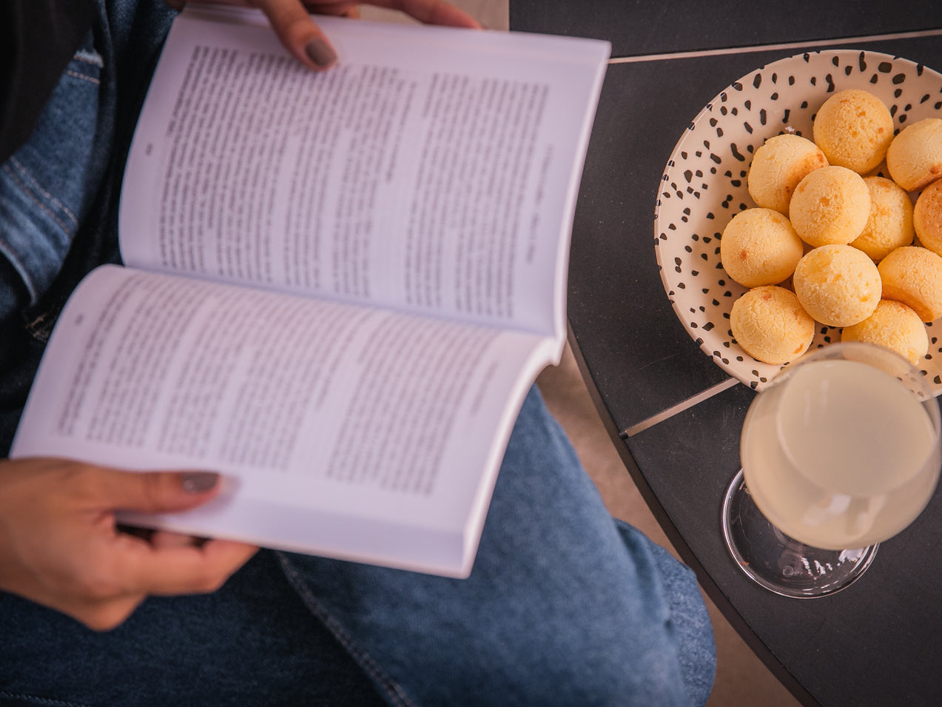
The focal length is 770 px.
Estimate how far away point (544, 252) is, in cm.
35.7
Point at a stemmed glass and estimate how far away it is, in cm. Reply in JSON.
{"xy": [832, 468], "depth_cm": 35.1}
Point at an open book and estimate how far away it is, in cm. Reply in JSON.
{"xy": [328, 281], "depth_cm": 37.9}
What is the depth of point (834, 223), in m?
0.38
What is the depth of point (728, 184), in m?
0.43
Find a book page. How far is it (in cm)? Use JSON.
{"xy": [286, 411], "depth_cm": 34.4}
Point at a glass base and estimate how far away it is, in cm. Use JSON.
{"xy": [785, 552], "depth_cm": 42.7}
